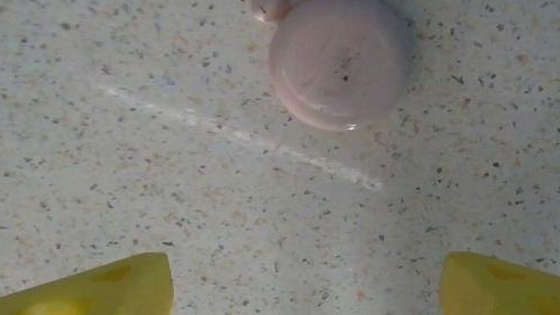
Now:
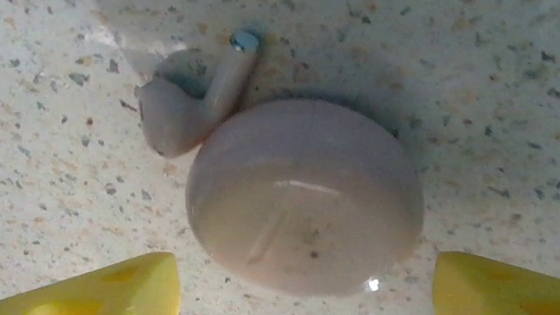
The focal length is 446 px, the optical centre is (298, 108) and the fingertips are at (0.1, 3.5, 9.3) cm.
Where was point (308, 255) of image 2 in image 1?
[342, 78]
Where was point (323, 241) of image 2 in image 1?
[352, 67]
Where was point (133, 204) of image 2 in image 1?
[217, 76]
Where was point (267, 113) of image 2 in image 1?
out of view
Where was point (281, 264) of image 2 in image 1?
[323, 86]
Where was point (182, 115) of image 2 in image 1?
out of view
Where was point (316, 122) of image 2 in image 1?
out of view
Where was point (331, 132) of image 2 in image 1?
[366, 3]
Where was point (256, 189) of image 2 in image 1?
[318, 24]
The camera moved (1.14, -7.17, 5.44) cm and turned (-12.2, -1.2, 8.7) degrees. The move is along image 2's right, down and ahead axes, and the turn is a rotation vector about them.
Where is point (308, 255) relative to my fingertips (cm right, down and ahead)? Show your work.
In image 1: (342, 78)
Lens distortion: small
With the camera's turn undone = (342, 78) rotated by (12.2, 1.2, -8.7) degrees = (341, -28)
Parallax in y = -28 − 255 = -283 px
Pixels from centre = -28 − 108 = -136 px
Depth = (focal length × move down − pixels from centre × move ahead) / parallax = (446 × (-7.17) − (-136) × 5.44) / (-283) = (-3197.82 − (-739.84)) / (-283) = -2457.98 / (-283) = 8.7 cm
Right of the camera = (x − centre x) × depth / focal length = (308 − 298) × 8.7 / 446 = 0.2 cm
Down from the camera = (y − centre y) × depth / focal length = (255 − 108) × 8.7 / 446 = 2.9 cm
Offset = (right, down, depth) − fingertips = (0.2, 2.9, 8.7) − (0.1, 3.5, 9.3) = (0.1, -0.6, -0.6) cm
If I closed now, would that point be between the fingertips? yes
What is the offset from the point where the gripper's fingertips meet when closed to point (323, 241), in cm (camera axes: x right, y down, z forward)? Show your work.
In image 1: (352, 67)
Lens distortion: small
With the camera's turn undone = (352, 67) rotated by (12.2, 1.2, -8.7) degrees = (350, -41)
Parallax in y = -41 − 241 = -282 px
Pixels from centre = -41 − 108 = -149 px
Depth = (focal length × move down − pixels from centre × move ahead) / parallax = (446 × (-7.17) − (-149) × 5.44) / (-282) = (-3197.82 − (-810.56)) / (-282) = -2387.26 / (-282) = 8.5 cm
Right of the camera = (x − centre x) × depth / focal length = (323 − 298) × 8.5 / 446 = 0.5 cm
Down from the camera = (y − centre y) × depth / focal length = (241 − 108) × 8.5 / 446 = 2.5 cm
Offset = (right, down, depth) − fingertips = (0.5, 2.5, 8.5) − (0.1, 3.5, 9.3) = (0.4, -1.0, -0.8) cm
If I closed now, would that point be between the fingertips? maybe
